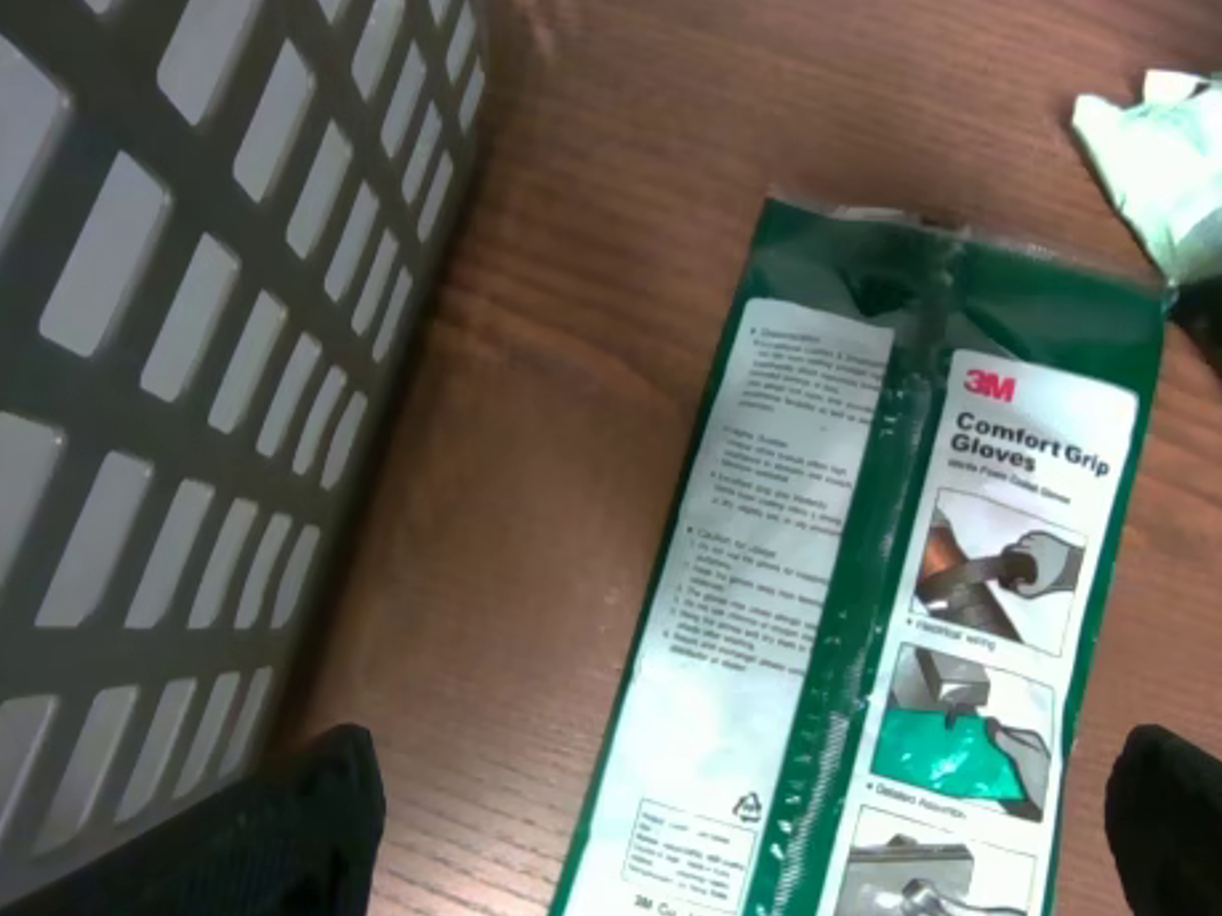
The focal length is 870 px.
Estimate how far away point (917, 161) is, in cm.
31.0
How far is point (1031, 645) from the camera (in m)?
0.252
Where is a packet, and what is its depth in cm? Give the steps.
Position in the image: (829, 781)
Opposite edges: (659, 565), (1089, 653)
Span in pixels = √((1089 - 659)² + (653 - 565)²) = 439 px
Physical span ≈ 13.1 cm
Distance from the camera = focal length × physical span / span in pixels = 870 × 13.1 / 439 = 26.0 cm
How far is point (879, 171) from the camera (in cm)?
30.8
